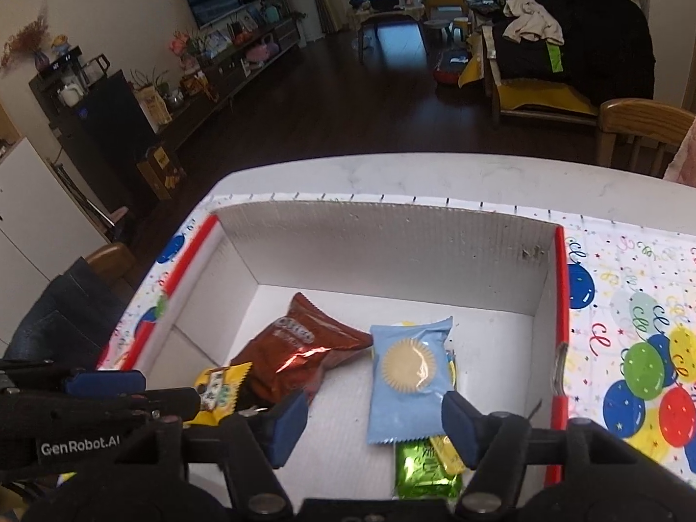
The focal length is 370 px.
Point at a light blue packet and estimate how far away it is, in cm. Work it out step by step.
Location: (411, 378)
Edges: (408, 440), (411, 326)
Span in the image = √((411 − 408)² + (440 − 326)²) = 114 px
True span ≈ 7.8 cm
Distance from the camera = focal length × true span / span in the image = 370 × 7.8 / 114 = 25.3 cm
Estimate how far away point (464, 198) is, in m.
0.389
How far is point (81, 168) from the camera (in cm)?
156.3
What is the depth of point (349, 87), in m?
2.318
